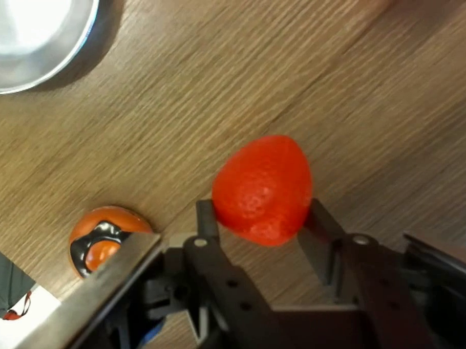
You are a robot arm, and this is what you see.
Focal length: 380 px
Is the part of the plate at (0, 40) lost if only the right half of the frame is kept? yes
If the plate at (0, 40) had to be moved to sit on the centre marker, should it go right or left? right
